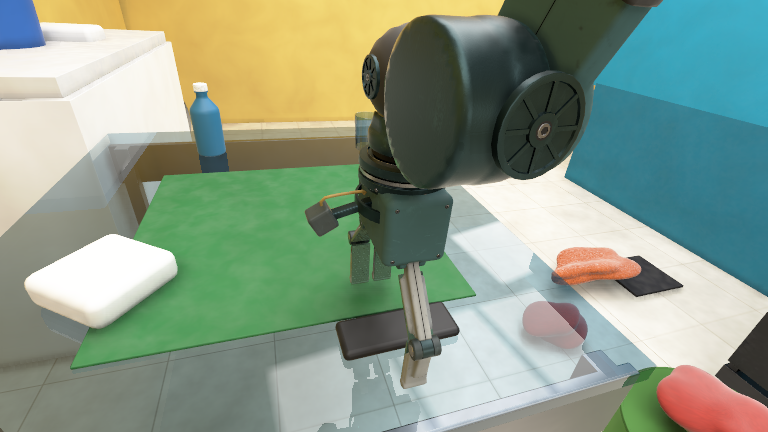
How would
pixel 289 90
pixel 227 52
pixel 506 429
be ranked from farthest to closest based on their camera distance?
pixel 289 90
pixel 227 52
pixel 506 429

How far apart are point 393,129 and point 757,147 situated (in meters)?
2.322

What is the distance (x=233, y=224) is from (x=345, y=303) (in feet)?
0.976

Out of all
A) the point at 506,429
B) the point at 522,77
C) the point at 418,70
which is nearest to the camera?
the point at 522,77

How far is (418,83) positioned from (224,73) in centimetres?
363.9

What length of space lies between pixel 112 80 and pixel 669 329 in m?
2.273

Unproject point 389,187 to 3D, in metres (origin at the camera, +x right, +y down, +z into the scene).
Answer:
(0.005, -0.025, 0.324)

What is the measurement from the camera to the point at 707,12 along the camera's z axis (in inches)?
73.31

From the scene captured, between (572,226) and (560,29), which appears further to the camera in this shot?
(572,226)

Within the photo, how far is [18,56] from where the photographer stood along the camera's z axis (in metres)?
1.054

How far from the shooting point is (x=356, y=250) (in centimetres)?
50.0

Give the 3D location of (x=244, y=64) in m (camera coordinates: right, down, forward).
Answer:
(-1.278, -1.388, 3.313)

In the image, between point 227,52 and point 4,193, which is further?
point 227,52

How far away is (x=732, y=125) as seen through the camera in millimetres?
1808

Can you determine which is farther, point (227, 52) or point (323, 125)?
point (323, 125)

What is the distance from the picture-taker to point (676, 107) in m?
2.046

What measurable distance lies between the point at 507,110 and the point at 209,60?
3.688 m

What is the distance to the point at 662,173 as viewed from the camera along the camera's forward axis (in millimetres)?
2155

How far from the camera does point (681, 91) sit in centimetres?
201.4

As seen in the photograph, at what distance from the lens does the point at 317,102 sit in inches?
144.71

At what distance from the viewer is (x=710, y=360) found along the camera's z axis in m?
1.389

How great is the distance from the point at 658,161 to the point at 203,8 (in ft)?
11.666

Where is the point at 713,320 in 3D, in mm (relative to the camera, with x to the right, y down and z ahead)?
(1440, 457, 1580)
